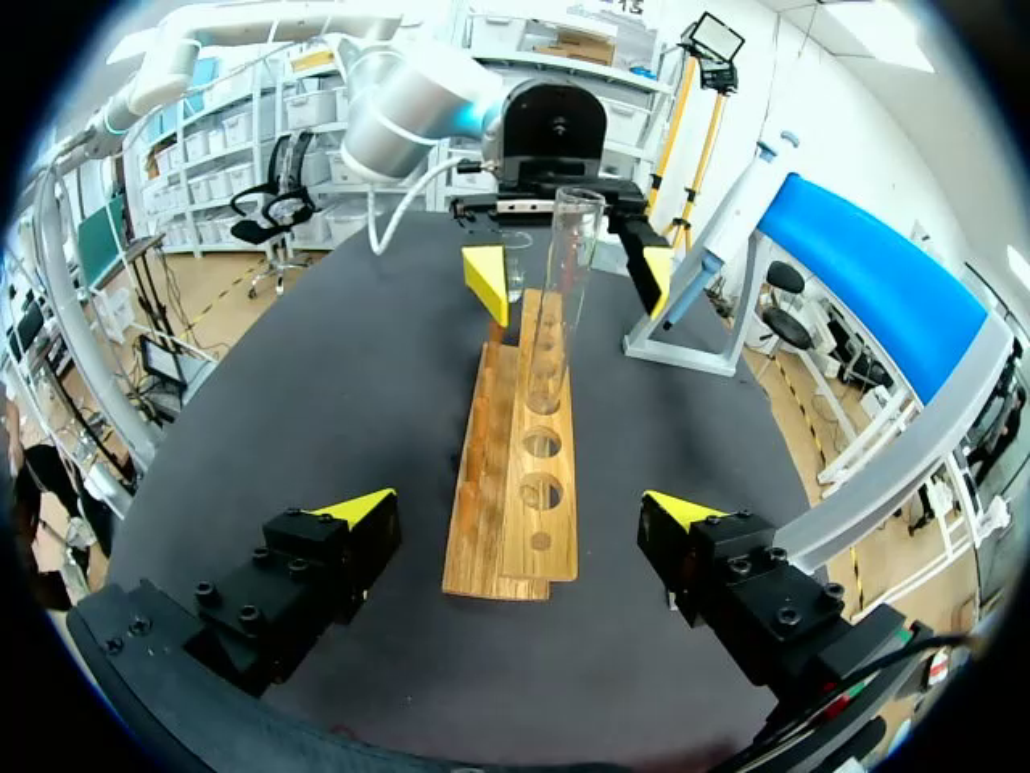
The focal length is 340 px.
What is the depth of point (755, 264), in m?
0.291
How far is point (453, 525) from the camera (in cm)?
20.9
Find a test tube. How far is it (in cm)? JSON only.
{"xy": [576, 205], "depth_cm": 11.8}
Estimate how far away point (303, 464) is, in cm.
23.1
